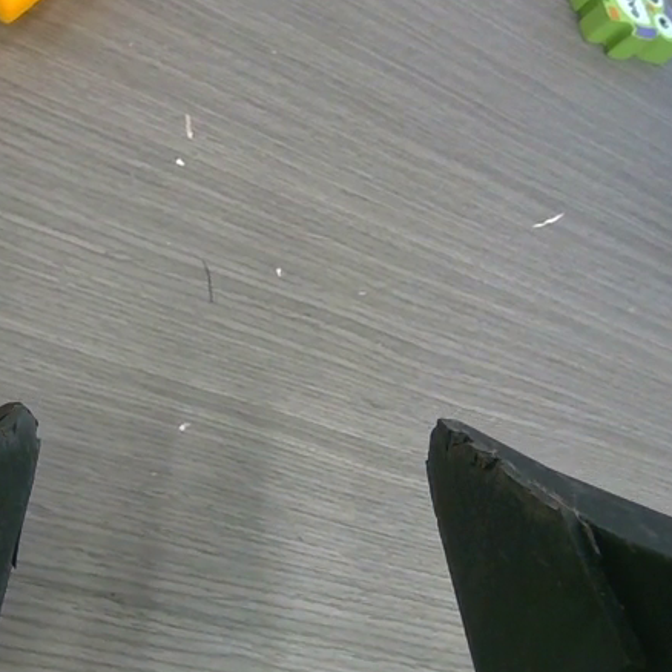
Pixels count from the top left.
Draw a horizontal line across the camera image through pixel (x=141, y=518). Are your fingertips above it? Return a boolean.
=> true
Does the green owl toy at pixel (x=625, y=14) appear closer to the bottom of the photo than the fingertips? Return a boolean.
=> false
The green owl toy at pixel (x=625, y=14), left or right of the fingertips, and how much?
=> right 0.228 m
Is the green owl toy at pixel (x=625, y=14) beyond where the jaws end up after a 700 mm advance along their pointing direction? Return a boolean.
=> false
